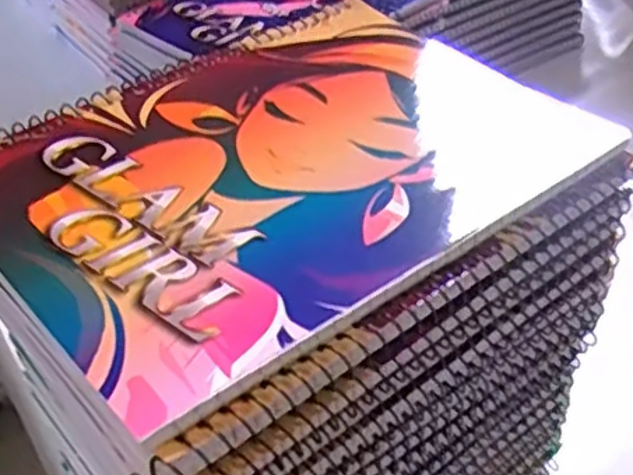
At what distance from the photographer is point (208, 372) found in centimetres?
20.5

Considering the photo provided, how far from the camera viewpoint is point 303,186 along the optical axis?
0.876ft

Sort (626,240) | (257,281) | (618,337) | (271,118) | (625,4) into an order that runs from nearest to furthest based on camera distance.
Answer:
1. (257,281)
2. (271,118)
3. (618,337)
4. (626,240)
5. (625,4)

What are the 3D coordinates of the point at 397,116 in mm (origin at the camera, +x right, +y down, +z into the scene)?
(30, -45, 301)

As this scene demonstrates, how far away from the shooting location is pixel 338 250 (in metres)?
0.24

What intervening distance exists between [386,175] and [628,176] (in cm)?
8.7

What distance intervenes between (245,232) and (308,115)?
7.1 cm

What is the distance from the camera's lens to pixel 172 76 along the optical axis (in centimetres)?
32.2

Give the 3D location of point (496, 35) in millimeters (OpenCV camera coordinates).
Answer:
(154, -173, 687)

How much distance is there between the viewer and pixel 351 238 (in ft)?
0.80

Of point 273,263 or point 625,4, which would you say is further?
point 625,4

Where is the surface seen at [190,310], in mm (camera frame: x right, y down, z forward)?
(-34, 20, 222)

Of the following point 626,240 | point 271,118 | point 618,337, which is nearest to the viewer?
point 271,118

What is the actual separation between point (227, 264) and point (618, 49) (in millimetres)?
624

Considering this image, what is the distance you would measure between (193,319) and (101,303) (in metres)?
0.03

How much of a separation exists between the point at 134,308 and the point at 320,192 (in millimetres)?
73

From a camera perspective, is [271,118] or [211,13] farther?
[211,13]

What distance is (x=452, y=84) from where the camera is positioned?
31.4 centimetres

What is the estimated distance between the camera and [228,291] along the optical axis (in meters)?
0.23

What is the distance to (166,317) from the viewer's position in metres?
0.22

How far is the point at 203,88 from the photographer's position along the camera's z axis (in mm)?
314

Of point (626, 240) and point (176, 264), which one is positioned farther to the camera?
point (626, 240)
